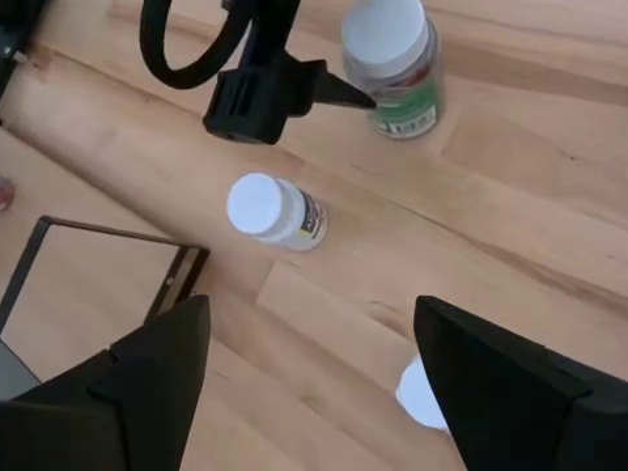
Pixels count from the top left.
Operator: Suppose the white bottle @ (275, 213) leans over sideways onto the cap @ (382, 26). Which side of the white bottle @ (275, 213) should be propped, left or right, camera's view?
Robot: right
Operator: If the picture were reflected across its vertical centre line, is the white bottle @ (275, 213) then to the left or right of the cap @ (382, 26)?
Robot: right
